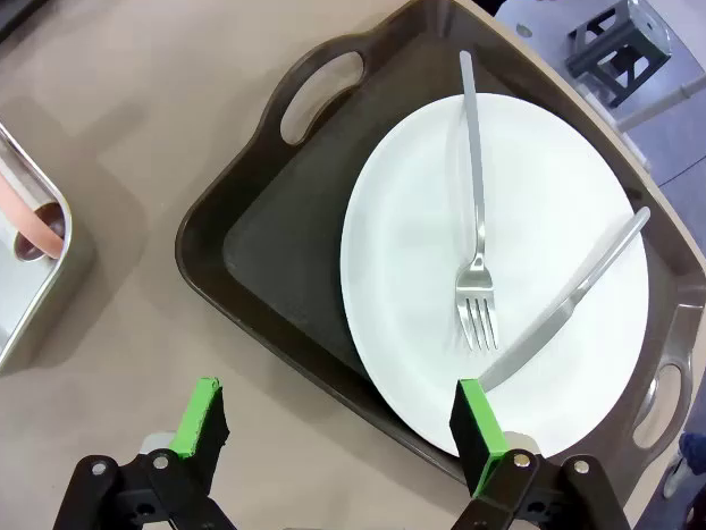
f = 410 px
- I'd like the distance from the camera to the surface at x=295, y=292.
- 0.241 meters
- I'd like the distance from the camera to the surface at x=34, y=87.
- 0.226 meters
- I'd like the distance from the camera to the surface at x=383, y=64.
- 0.278 meters
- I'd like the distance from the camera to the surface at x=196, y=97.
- 0.253 meters
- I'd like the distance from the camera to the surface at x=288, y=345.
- 0.224 meters
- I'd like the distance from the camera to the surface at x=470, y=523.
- 0.070 meters
